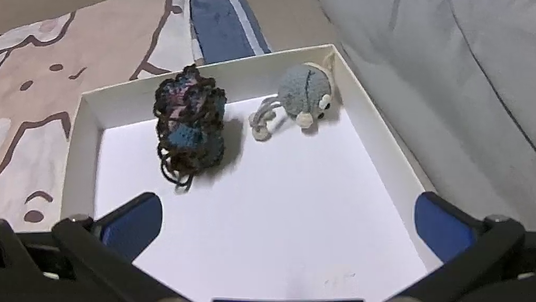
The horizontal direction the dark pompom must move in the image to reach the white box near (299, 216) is right.
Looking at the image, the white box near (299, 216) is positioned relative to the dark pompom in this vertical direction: down.
